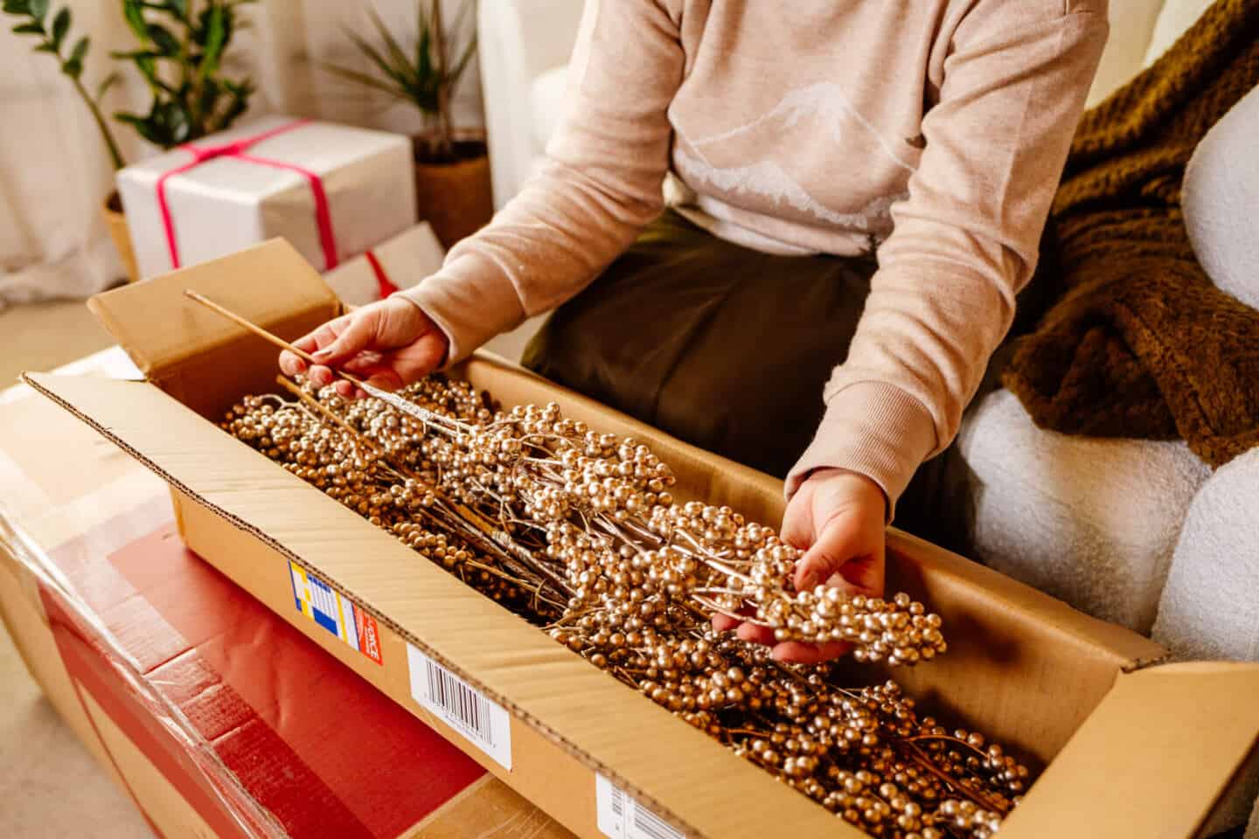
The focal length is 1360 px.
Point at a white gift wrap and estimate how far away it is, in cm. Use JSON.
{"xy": [271, 194], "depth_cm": 159.8}
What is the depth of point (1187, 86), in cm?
112.0
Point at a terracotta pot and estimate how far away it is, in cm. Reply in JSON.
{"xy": [455, 192], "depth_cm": 192.5}
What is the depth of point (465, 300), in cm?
105.3
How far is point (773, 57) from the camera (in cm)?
107.3
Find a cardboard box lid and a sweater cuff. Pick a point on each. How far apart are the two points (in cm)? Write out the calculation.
Cardboard box lid: at (212, 337), depth ≈ 104.7 cm
Sweater cuff: at (870, 438), depth ≈ 89.7 cm
Gap across the image ≈ 48.8 cm
Depth gap = 104.7 - 89.7 = 15.0 cm
Distance = √(gap across the image² + depth gap²) = √(48.8² + 15.0²) = 51.1 cm
